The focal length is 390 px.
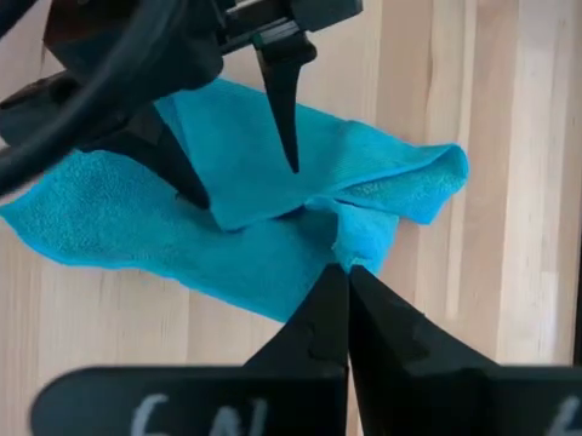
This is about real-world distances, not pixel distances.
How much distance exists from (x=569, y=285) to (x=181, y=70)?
414 mm

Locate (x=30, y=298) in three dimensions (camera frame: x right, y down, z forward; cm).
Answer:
(-17.3, 5.4, 27.2)

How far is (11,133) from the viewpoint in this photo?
19.0 cm

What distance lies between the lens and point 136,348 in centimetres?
28.9

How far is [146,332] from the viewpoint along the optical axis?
290 mm

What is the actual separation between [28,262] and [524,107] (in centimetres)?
42.9

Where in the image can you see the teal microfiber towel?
(230, 212)

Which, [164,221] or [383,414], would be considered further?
[164,221]

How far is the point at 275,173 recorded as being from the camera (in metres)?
0.291

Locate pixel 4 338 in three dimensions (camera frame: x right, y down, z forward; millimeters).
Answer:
(-189, 80, 269)

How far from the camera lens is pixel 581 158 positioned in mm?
377

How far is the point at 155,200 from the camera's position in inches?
10.81

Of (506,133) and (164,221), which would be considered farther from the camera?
(506,133)

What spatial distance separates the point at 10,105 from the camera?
0.623ft

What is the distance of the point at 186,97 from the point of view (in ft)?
0.920

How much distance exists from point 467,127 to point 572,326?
236 mm

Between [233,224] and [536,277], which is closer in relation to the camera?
[233,224]

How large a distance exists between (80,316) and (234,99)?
18.6 cm
